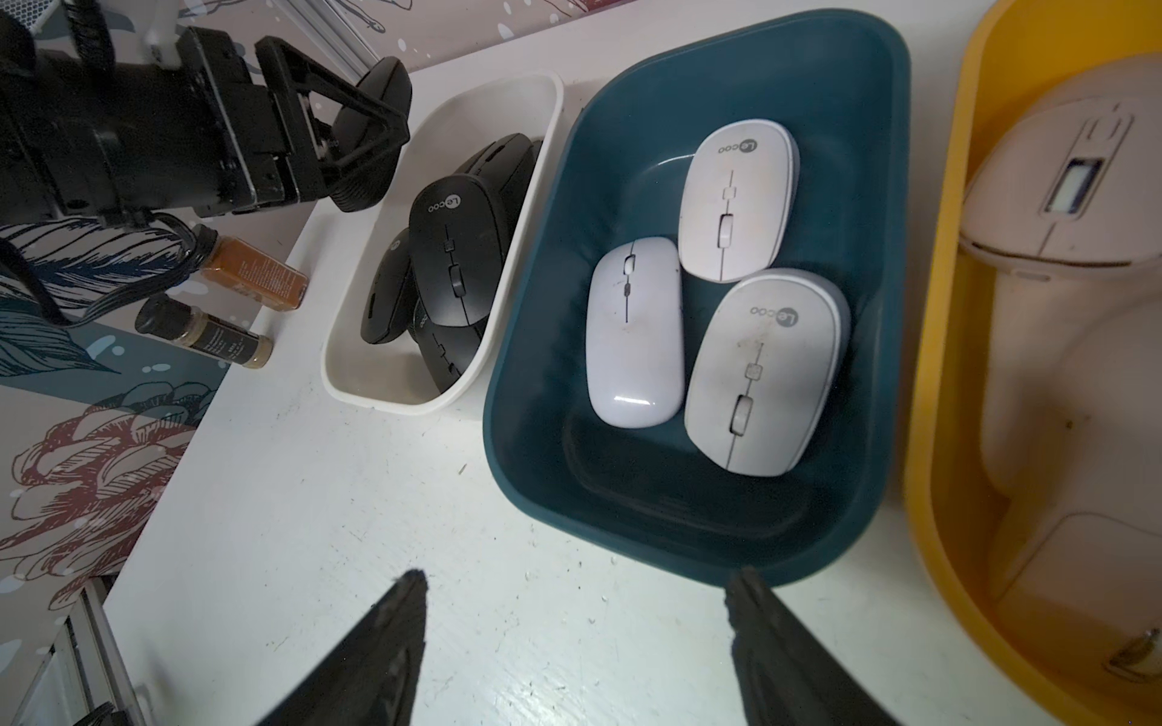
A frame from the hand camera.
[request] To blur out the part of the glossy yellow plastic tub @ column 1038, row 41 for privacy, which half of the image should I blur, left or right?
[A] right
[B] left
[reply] [A] right
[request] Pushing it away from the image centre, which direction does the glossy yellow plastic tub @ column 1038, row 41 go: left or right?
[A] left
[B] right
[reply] [B] right
